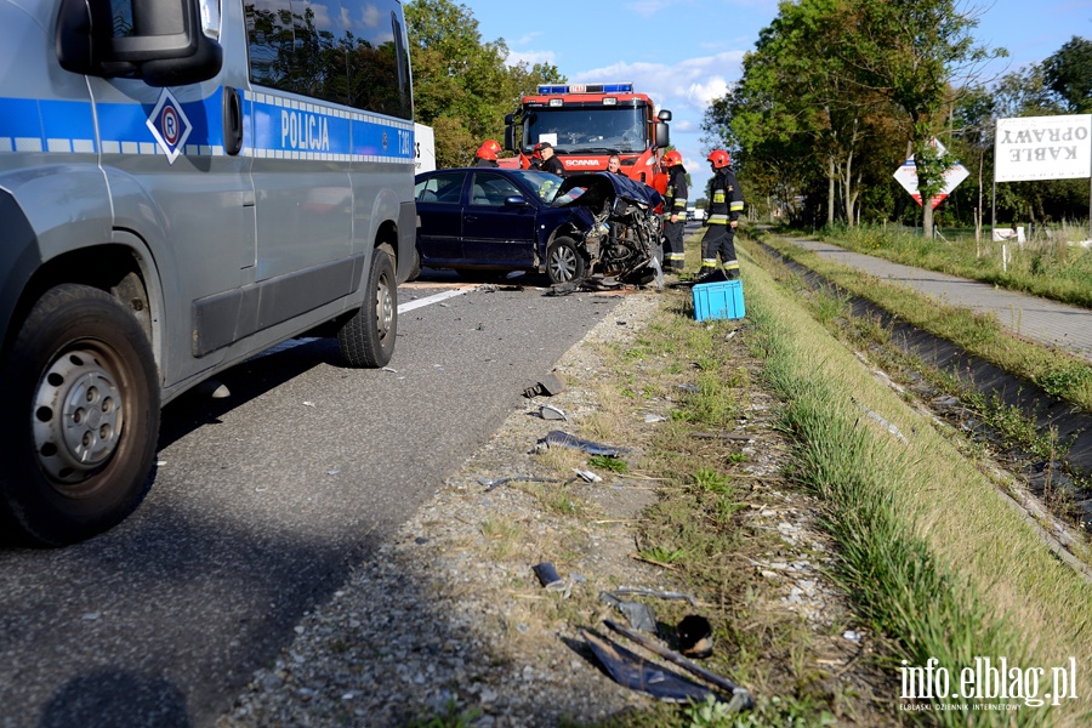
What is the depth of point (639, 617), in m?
3.342
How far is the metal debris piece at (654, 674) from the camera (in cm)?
292.7
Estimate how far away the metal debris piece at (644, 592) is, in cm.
353.3
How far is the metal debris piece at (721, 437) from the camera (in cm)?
584.8
